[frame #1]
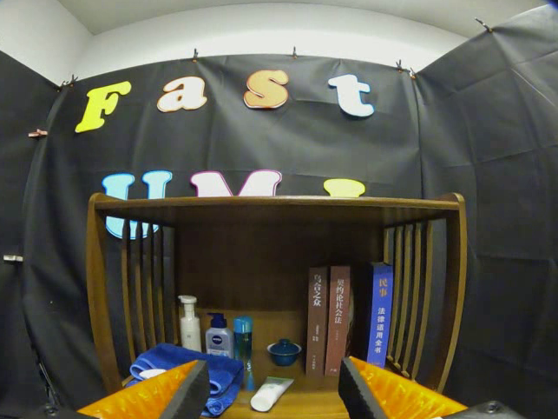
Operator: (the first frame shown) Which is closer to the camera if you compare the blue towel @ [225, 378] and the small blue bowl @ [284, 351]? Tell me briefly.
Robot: The blue towel, by the look of it.
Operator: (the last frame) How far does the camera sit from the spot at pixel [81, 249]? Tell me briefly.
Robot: About 97.1 cm.
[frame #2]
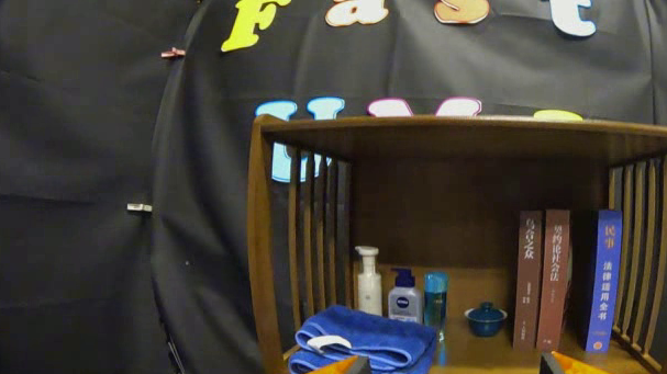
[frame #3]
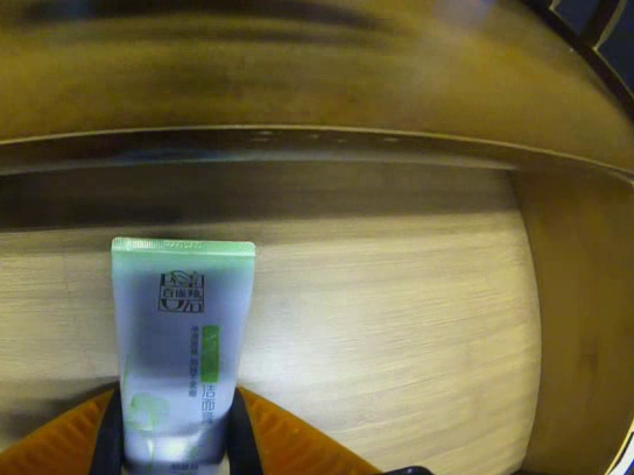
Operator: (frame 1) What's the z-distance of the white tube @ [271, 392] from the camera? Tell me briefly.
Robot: Somewhere near 38.4 cm.
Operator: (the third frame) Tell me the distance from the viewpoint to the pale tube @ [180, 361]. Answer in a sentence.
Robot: I'd say 9.9 cm.
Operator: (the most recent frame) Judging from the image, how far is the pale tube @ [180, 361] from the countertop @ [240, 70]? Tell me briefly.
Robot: 8.8 cm
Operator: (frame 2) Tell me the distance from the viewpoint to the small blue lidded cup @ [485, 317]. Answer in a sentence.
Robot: The small blue lidded cup @ [485, 317] sits about 52.9 cm away.
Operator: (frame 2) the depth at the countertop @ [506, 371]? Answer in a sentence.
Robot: It's about 39.9 cm away.
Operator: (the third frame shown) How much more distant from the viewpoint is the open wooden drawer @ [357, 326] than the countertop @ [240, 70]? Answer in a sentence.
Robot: The open wooden drawer @ [357, 326] is 11.4 cm farther back.
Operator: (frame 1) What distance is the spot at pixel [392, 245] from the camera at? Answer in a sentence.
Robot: The depth is 66.0 cm.
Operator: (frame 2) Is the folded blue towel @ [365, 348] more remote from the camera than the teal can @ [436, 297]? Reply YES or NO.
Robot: NO.
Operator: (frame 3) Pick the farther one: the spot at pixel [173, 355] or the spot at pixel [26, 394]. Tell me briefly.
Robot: The spot at pixel [26, 394], I'd say.
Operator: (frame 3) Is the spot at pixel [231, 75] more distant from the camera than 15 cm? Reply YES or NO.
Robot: NO.
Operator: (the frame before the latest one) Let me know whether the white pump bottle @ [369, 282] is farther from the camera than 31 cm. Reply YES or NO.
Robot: YES.
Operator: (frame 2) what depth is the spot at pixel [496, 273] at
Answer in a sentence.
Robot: I'd estimate 63.1 cm.
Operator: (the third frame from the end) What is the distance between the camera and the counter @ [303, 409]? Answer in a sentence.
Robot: It's roughly 35.2 cm from the lens.
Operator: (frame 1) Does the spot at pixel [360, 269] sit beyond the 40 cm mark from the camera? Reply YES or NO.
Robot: YES.
